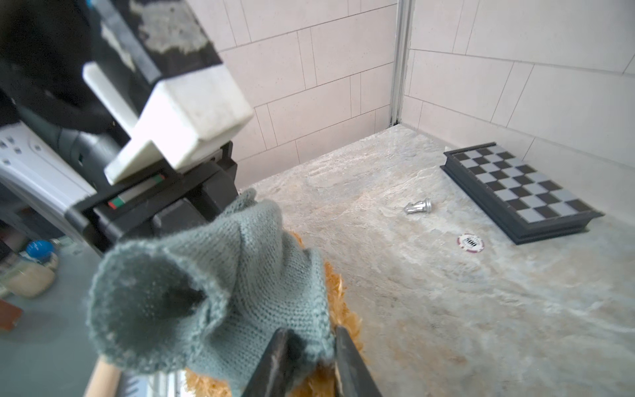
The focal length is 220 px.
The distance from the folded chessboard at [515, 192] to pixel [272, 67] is 60.9 centimeters.
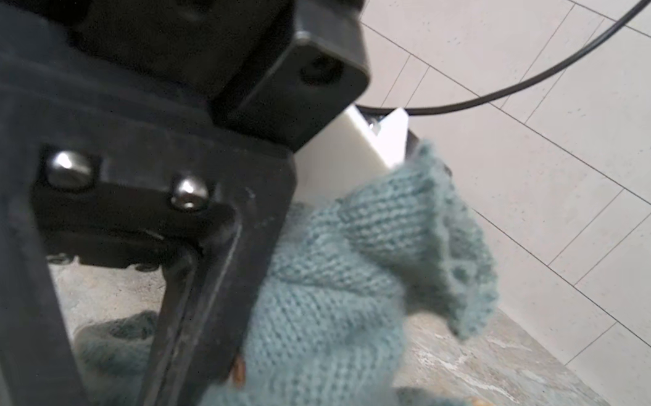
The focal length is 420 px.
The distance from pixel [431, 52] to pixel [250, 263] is 66.4 centimeters.
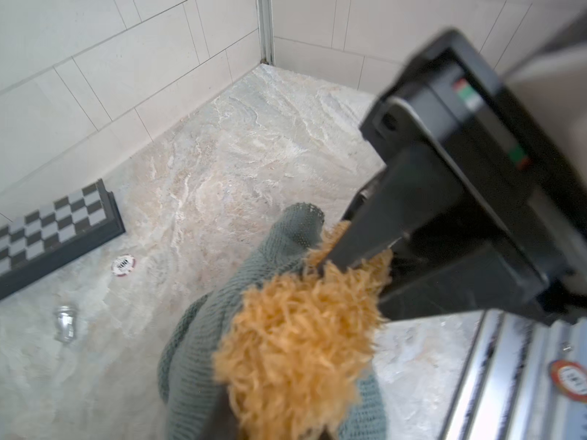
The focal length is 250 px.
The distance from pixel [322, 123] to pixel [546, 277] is 58.5 centimeters.
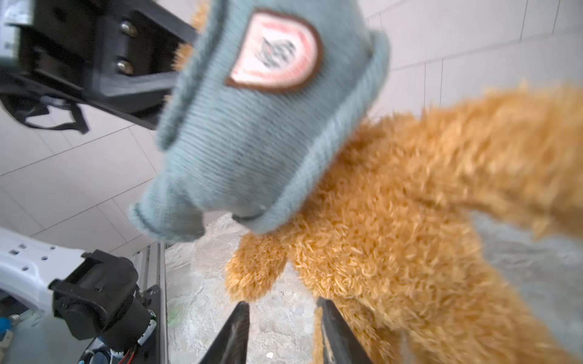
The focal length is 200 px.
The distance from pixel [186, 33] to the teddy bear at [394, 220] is 15.6 centimeters.
